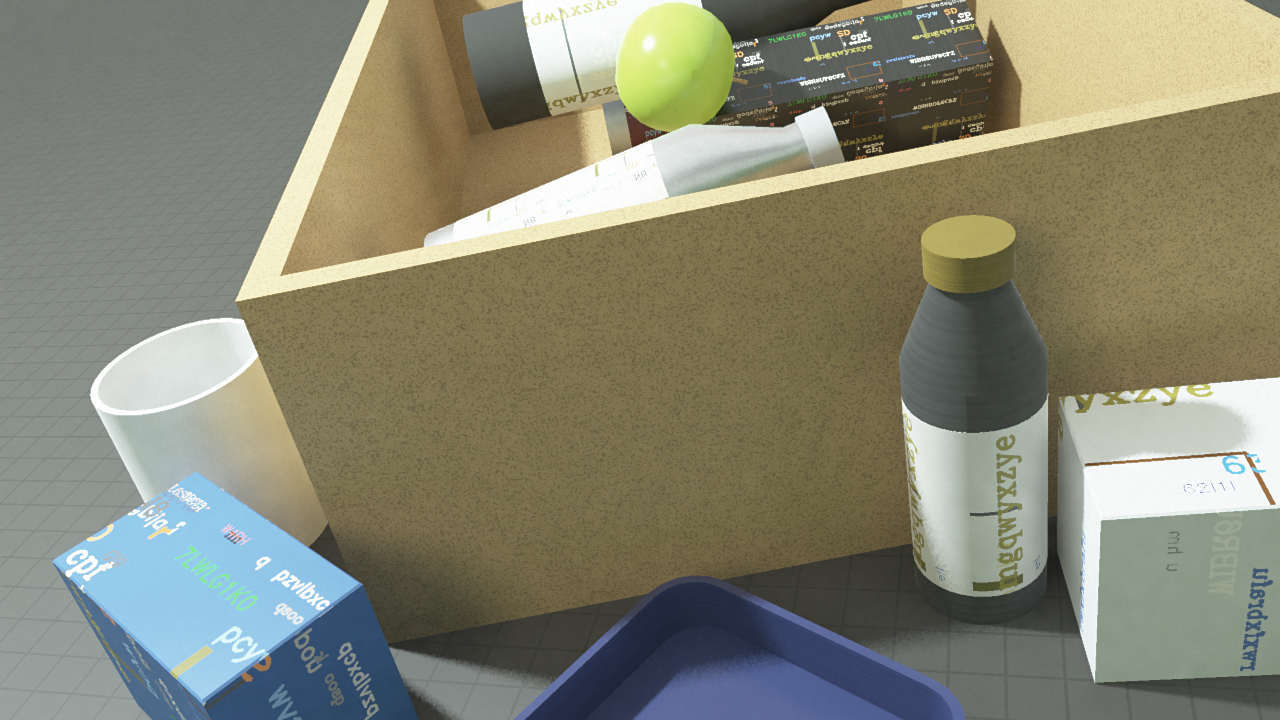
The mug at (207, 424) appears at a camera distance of 0.509 meters.
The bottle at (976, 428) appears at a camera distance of 0.398 meters.
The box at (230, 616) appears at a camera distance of 0.404 meters.
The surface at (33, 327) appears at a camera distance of 0.835 meters.
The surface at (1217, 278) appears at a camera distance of 0.436 meters.
